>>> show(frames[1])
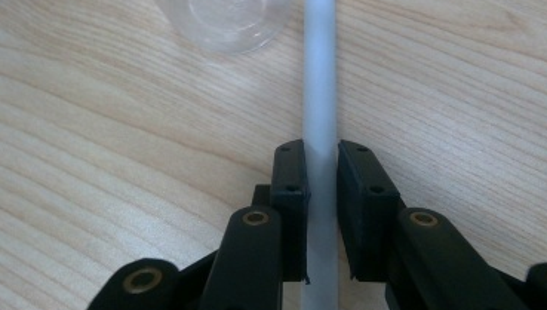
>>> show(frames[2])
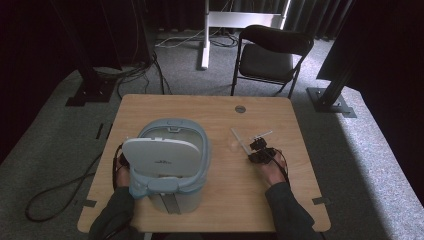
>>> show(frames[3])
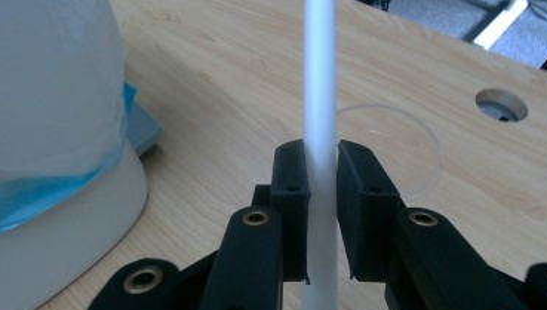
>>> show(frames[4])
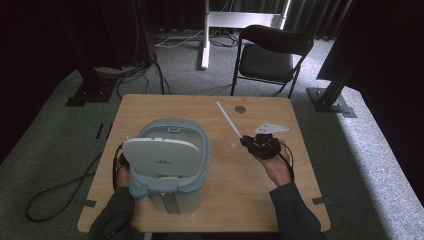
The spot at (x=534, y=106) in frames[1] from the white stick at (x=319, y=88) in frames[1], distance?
0.085m

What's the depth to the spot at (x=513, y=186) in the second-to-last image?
0.261m

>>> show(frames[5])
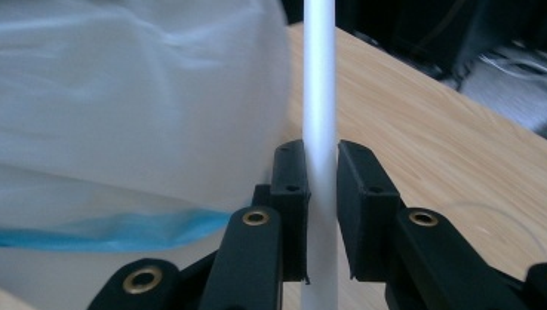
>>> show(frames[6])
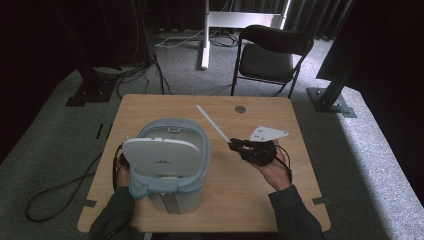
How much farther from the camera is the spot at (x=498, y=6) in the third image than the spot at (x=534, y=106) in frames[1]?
1.354m

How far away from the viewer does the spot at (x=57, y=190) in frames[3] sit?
0.176m

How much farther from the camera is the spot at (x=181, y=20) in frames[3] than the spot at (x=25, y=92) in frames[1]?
0.325m

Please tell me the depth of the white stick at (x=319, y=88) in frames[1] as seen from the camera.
0.095m

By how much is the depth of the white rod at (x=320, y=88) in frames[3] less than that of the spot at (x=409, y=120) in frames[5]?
0.329m

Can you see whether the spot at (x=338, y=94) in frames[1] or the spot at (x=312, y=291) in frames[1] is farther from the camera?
the spot at (x=338, y=94) in frames[1]

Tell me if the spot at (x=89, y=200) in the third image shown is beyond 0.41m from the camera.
no

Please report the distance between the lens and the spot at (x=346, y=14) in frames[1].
0.124m

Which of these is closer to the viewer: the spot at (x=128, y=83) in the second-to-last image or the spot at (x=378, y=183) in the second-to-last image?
the spot at (x=378, y=183) in the second-to-last image

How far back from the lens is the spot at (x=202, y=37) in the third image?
0.420m

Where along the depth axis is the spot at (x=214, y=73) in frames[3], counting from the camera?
0.374m

